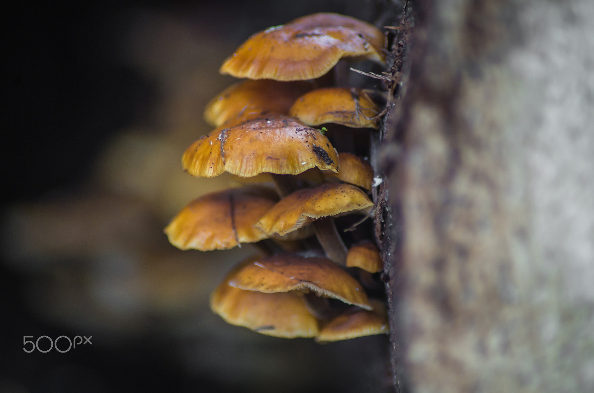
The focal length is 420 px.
the mushroom stem at pixel <330, 240>_width (millimeters) = 5
true distance the yellow mushroom cap at pixel <303, 50> to the mushroom stem at pixel <330, 240> (millimeters) = 47
approx. length of the yellow mushroom cap at pixel <303, 50> (millimeters) = 41
